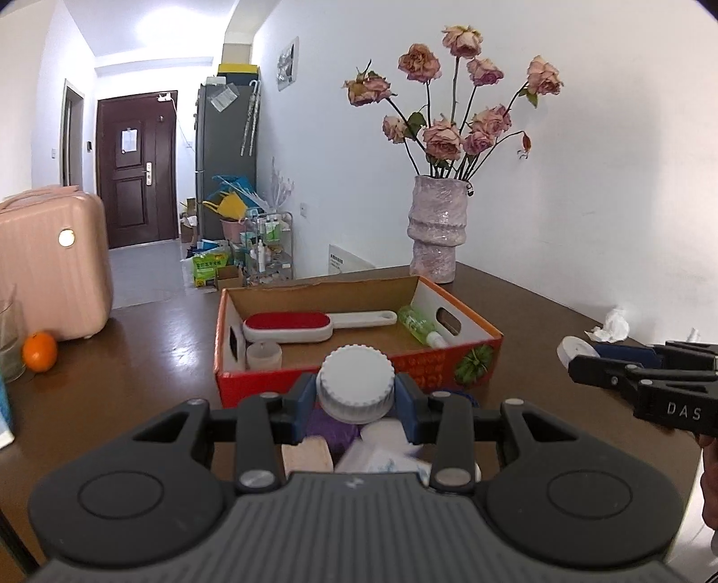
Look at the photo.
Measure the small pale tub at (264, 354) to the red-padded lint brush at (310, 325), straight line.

9.4 cm.

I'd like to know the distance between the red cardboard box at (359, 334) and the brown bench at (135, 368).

33.6 cm.

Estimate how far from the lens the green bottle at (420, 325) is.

49.6 cm.

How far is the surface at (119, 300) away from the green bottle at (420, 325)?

276.3 cm.

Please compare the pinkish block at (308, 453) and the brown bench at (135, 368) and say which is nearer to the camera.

The pinkish block.

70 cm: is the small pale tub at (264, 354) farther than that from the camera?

No.

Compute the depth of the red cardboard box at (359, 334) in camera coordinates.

50.5 cm.

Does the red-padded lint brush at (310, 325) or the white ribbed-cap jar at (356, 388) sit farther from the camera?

The red-padded lint brush.

